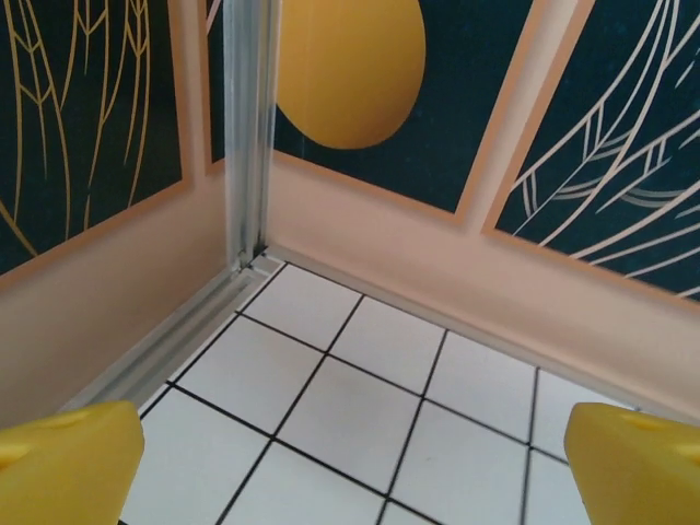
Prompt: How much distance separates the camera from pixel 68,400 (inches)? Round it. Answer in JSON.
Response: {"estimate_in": 14}

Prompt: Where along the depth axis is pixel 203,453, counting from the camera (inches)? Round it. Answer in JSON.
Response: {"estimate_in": 13}

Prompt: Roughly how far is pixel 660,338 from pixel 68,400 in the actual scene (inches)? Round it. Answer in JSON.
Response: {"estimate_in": 21}

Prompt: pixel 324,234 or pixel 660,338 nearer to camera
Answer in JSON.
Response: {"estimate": "pixel 660,338"}

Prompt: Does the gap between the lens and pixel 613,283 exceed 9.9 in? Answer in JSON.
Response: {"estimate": true}

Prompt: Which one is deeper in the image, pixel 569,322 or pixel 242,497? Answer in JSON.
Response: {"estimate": "pixel 569,322"}

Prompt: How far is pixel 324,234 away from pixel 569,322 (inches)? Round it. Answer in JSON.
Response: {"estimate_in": 11}

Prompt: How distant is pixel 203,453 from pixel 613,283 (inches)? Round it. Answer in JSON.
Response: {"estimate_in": 16}

